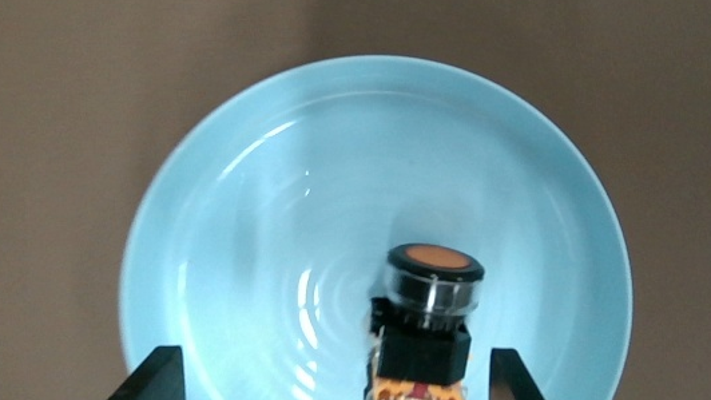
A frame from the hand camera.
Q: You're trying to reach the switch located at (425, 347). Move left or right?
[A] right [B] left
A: [A] right
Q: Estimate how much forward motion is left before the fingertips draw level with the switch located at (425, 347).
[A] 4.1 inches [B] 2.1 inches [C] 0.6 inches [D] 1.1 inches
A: [C] 0.6 inches
